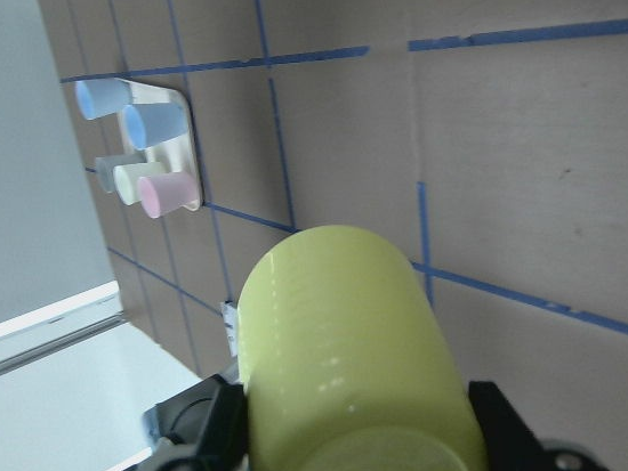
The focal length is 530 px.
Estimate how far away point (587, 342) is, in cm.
46.4
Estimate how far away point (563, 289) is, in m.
0.47
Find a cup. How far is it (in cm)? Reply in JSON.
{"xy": [101, 97], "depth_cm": 102.0}
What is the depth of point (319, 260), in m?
0.16
